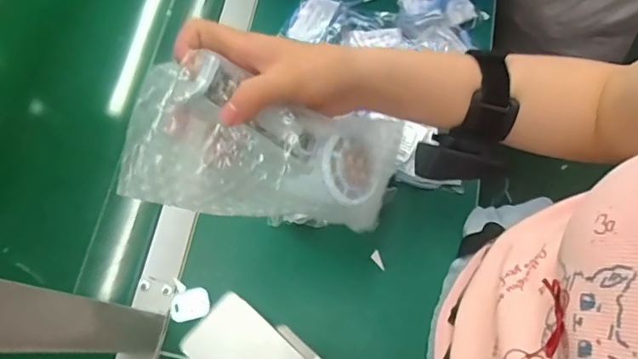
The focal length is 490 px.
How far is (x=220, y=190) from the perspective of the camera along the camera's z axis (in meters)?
0.31

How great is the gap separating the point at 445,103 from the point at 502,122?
44 mm

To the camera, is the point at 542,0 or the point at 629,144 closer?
the point at 629,144

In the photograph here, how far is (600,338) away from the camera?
0.648 feet

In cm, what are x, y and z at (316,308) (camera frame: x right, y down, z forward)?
(-0.3, 13.6, 51.8)

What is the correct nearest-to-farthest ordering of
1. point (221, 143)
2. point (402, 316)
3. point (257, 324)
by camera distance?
point (221, 143) < point (257, 324) < point (402, 316)

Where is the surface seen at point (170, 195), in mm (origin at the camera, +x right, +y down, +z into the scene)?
(-91, 10, 301)

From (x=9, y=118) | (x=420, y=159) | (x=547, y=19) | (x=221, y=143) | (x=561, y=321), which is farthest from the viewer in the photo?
(x=547, y=19)

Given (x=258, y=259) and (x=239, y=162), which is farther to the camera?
(x=258, y=259)

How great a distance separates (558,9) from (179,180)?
1012 mm

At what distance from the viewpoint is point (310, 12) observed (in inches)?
23.42

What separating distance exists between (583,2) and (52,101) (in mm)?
1086

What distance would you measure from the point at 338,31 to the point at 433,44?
0.12 m

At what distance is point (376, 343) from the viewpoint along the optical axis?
50.2 cm

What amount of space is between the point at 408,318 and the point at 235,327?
0.585ft

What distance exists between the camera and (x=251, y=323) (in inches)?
17.69

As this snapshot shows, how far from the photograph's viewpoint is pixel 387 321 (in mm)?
507

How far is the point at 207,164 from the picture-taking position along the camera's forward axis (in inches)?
11.73

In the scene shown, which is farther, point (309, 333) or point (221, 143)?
point (309, 333)

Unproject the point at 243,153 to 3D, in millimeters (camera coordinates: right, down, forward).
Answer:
(-47, -16, 306)

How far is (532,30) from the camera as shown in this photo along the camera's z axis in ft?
3.62

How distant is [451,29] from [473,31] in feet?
0.12

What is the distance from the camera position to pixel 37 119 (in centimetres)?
96.5
